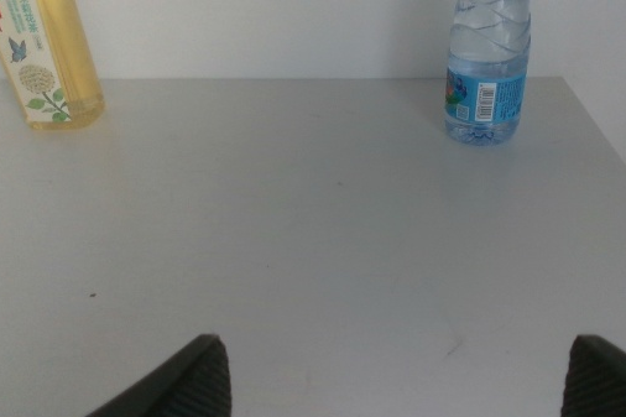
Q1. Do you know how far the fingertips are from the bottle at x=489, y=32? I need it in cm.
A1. Around 36.4 cm.

